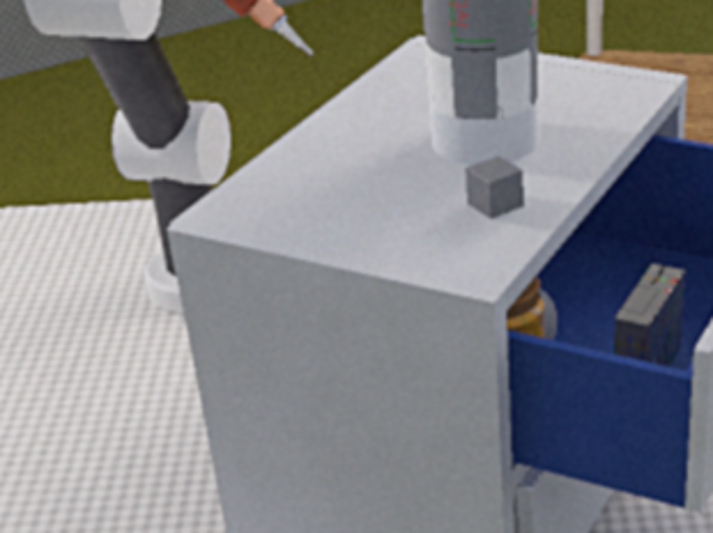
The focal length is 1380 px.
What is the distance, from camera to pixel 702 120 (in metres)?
2.40

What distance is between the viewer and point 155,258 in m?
1.64

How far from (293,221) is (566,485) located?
311 millimetres

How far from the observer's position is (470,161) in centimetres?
110.2

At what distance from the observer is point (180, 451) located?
54.23 inches

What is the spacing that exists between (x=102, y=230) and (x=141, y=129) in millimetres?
334

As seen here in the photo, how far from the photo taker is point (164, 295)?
1587 mm

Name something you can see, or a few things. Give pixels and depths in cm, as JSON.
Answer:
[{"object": "block", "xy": [495, 187], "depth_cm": 101.4}, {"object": "box", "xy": [652, 318], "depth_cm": 103.9}]

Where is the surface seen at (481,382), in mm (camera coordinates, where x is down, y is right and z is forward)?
(82, 88, 968)

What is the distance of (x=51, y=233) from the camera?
178.7 centimetres

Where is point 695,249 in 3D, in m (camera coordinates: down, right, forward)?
(-0.017, 0.313, 1.255)

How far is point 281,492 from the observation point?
1143mm

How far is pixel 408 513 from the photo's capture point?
42.39 inches

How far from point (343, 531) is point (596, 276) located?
330 millimetres
